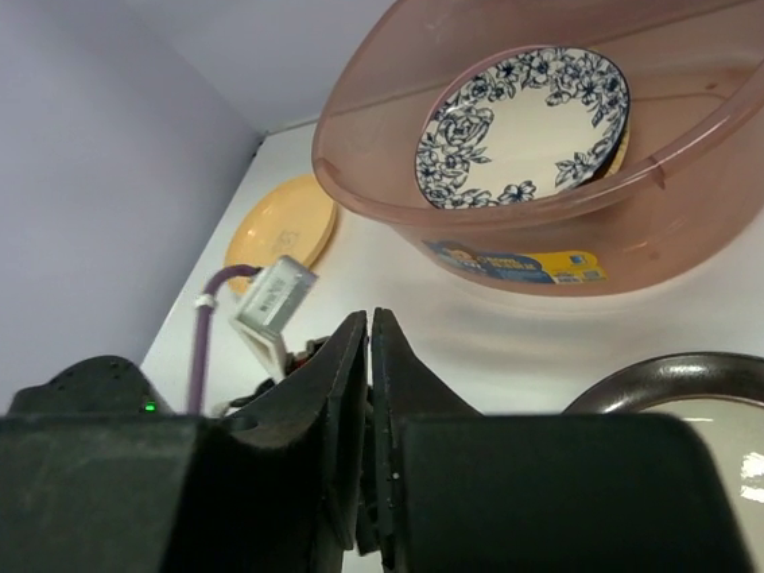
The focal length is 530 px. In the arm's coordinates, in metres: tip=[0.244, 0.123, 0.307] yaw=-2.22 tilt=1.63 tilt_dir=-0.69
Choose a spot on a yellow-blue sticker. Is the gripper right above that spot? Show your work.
Yellow-blue sticker: at (565, 268)
Spot straight below the gripper: (640, 554)
Gap right in the picture ≈ 0.019 m (as if seen from straight overhead; perspective puts the point's pixel left of the landing spot)
Gap up in the picture ≈ 0.167 m
Picture right, in the arm's axes = (cos(yaw), sin(yaw)) = (cos(-2.22), sin(-2.22)) = (-0.605, -0.797)
Picture up, in the arm's axes = (-sin(yaw), cos(yaw)) = (0.797, -0.605)
Move = gap right × picture right + gap up × picture up = 0.019 × (-0.605, -0.797) + 0.167 × (0.797, -0.605) = (0.122, -0.116) m
New position = tip + move = (0.244, 0.123) + (0.122, -0.116) = (0.366, 0.007) m
Distance to move = √(0.122² + (-0.116)²) = 0.168 m
Lined up (within 0.02 m)? 0.168 ≥ 0.02, so no
